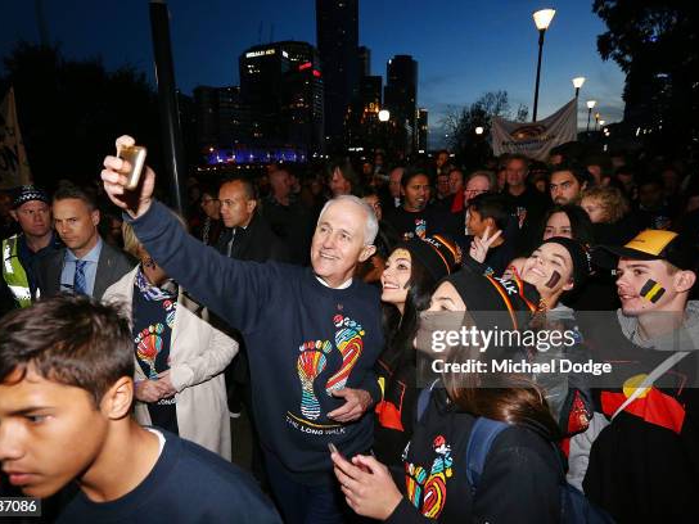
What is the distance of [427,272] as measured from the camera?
3007mm

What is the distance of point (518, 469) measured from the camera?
1.39 meters

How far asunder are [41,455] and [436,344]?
5.31 ft

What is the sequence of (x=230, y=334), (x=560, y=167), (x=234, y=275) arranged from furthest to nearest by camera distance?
1. (x=560, y=167)
2. (x=230, y=334)
3. (x=234, y=275)

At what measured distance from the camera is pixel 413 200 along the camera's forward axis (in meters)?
6.31

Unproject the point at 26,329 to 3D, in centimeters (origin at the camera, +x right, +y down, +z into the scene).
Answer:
(-108, 22, 140)

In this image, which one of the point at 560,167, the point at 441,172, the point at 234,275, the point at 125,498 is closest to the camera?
the point at 125,498

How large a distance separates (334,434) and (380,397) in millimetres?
389

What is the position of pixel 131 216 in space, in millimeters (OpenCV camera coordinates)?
(-949, -198, 1831)

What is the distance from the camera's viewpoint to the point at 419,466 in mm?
1864

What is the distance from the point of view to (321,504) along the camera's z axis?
8.88 ft

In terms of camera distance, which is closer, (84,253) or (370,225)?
(370,225)

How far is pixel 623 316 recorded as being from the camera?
2.99 metres

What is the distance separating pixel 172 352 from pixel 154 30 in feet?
7.08

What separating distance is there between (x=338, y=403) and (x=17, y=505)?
162cm

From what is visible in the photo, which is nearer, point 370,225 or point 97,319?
point 97,319

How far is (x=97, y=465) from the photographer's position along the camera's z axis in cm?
143

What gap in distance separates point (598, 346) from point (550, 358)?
974mm

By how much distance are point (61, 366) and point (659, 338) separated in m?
3.08

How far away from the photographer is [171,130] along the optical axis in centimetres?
265

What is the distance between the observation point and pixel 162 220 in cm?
186

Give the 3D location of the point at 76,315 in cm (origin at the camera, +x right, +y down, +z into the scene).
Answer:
(-98, 19, 151)

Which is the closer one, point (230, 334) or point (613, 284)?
point (230, 334)
